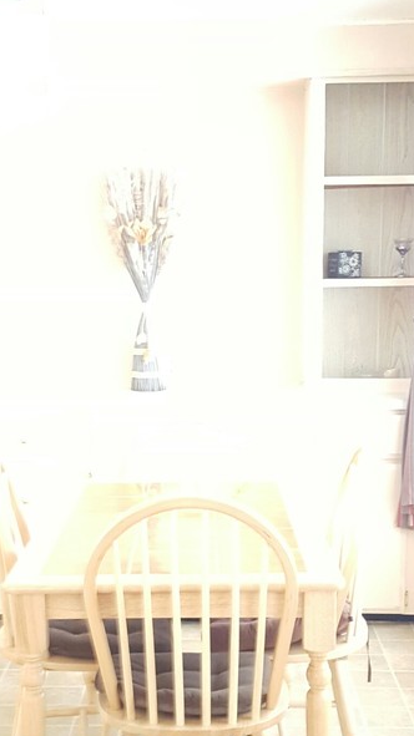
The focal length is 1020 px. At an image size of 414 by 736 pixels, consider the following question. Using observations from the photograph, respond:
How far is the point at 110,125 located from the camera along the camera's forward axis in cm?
419

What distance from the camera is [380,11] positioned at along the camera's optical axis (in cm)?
400

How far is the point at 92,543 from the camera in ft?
8.38

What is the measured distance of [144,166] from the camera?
166 inches

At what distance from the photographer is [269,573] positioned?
2261mm

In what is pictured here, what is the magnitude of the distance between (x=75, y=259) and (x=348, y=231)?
1.13 meters

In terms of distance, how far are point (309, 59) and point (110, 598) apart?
2.59m

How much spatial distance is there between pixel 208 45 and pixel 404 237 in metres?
1.10

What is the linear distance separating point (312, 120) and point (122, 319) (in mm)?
1083

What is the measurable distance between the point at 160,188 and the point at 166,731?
2535 millimetres

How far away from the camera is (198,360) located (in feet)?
14.1

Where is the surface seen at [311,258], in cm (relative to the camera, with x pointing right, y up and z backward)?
(41, 43, -412)

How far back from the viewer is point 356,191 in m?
4.28

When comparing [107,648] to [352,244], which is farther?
[352,244]

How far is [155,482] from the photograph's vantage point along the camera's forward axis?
128 inches

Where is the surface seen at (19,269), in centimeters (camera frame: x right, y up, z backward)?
(-78, 40, -422)

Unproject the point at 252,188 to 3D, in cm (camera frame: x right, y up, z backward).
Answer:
(18, 73, -425)

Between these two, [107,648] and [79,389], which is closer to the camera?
[107,648]

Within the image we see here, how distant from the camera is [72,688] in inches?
137

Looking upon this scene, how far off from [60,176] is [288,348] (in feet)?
3.86
